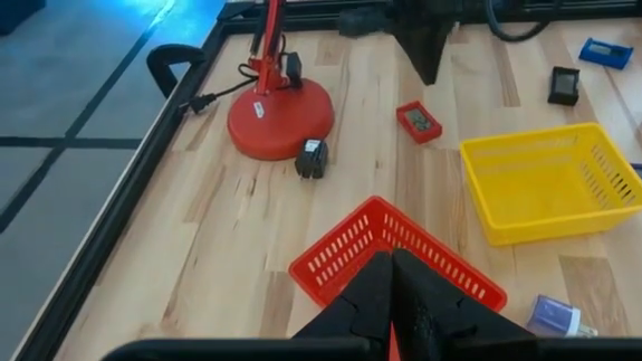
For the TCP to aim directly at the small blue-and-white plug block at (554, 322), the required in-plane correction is 15.3 centimeters right and 14.1 centimeters down.
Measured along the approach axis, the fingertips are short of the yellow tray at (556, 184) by 29.9 centimeters.
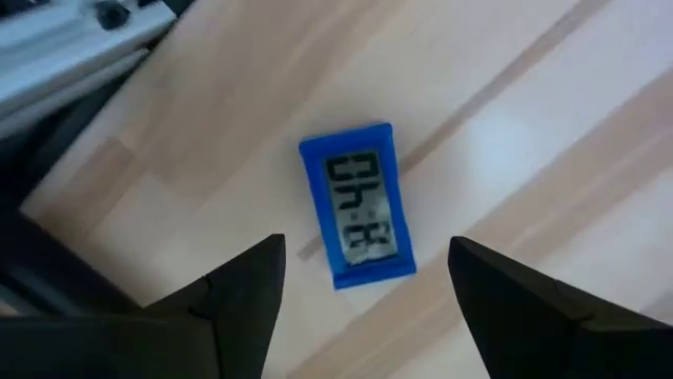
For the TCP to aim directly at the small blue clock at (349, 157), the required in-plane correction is 0.5 centimeters left and 2.1 centimeters up.
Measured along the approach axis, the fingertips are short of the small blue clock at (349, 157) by 3.4 centimeters.
